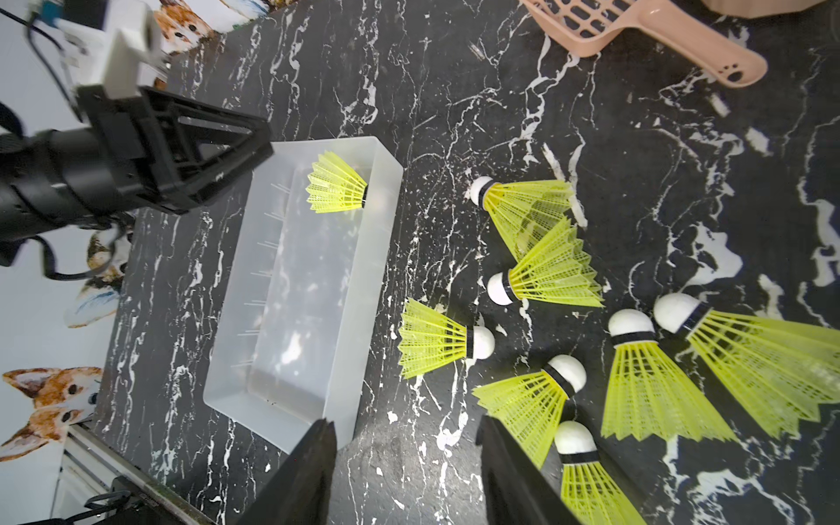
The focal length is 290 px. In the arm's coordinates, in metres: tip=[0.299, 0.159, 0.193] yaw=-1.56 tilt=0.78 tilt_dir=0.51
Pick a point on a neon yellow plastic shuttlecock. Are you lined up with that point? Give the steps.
Neon yellow plastic shuttlecock: pixel (657, 403)
Where the gripper would land if lowered vertically: (500, 369)
Error right in the image ≈ 0.098 m
Error up in the image ≈ -0.007 m
Image right, in the arm's axes = (cos(yaw), sin(yaw)) = (cos(-1.56), sin(-1.56)) = (0.011, -1.000)
Image up, in the arm's axes = (-sin(yaw), cos(yaw)) = (1.000, 0.011)
Move = error right · image right + error up · image up = 0.098 · (0.011, -1.000) + (-0.007) · (1.000, 0.011) = (-0.006, -0.098) m
Target = tip + move = (0.299, 0.159) + (-0.006, -0.098) = (0.293, 0.061) m
Length of the move = √((-0.006)² + (-0.098)²) = 0.098 m
Lined up (within 0.02 m)? 0.098 ≥ 0.02, so no
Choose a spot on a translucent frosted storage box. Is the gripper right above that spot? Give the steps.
Translucent frosted storage box: pixel (302, 299)
Where the gripper would land if lowered vertically: (500, 369)
Error right in the image ≈ -0.232 m
Error up in the image ≈ 0.066 m
Image right, in the arm's axes = (cos(yaw), sin(yaw)) = (cos(-1.56), sin(-1.56)) = (0.011, -1.000)
Image up, in the arm's axes = (-sin(yaw), cos(yaw)) = (1.000, 0.011)
Move = error right · image right + error up · image up = -0.232 · (0.011, -1.000) + 0.066 · (1.000, 0.011) = (0.063, 0.233) m
Target = tip + move = (0.299, 0.159) + (0.063, 0.233) = (0.362, 0.392) m
Length of the move = √(0.063² + 0.233²) = 0.241 m
Lined up (within 0.02 m)? 0.241 ≥ 0.02, so no
